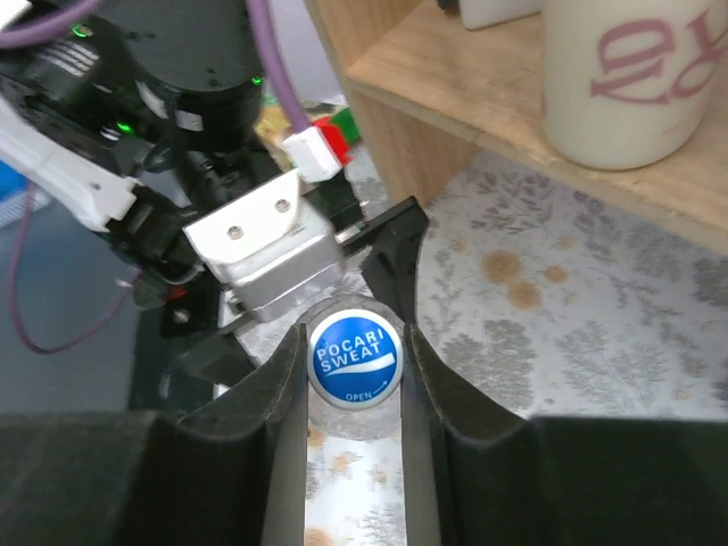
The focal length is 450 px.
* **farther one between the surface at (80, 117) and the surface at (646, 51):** the surface at (80, 117)
